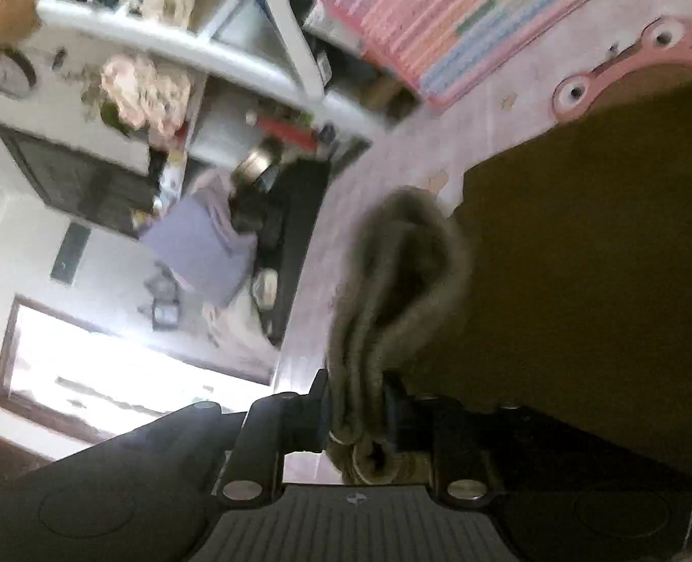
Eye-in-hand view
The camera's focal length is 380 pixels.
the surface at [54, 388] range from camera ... 203.8 cm.
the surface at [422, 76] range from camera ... 32.8 cm.
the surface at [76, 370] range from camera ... 212.9 cm.
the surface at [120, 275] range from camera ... 225.0 cm.
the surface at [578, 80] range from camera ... 17.5 cm.
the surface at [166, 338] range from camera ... 242.3 cm.
